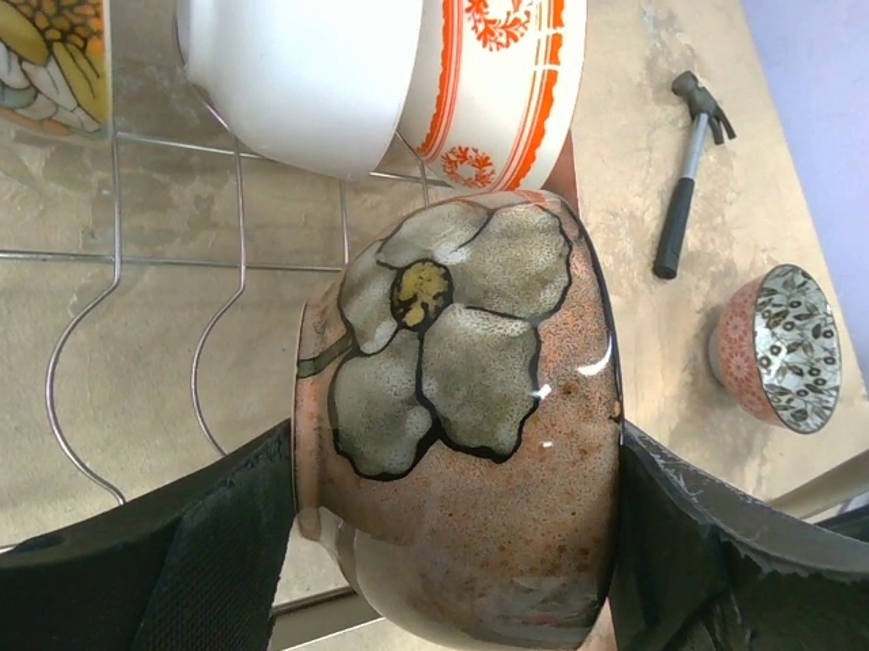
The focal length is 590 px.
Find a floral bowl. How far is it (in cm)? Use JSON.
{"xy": [456, 423], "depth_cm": 11.1}
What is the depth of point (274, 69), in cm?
15.4
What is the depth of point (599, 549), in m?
0.113
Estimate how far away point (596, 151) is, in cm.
38.7
